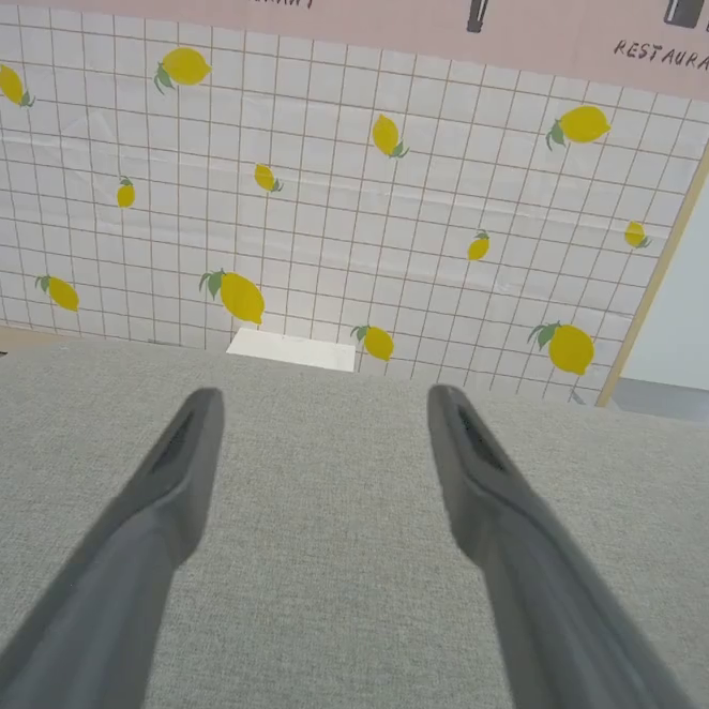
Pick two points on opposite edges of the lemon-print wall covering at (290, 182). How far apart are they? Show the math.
Real size: about 46.8 cm
Edges: (269, 330), (311, 39)
Size in the image = sqrt((311 - 269)^2 + (330 - 39)^2) = 294 px
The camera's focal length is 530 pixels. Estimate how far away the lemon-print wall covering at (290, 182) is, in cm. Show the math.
Distance from the camera = focal length * real size / size in the image = 530 * 46.8 / 294 = 84.4 cm
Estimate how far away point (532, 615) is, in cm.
7.0
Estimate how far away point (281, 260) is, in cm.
91.4
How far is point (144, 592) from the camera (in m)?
0.075
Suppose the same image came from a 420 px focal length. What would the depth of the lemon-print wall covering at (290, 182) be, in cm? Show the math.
Distance from the camera = focal length * real size / size in the image = 420 * 46.8 / 294 = 66.9 cm
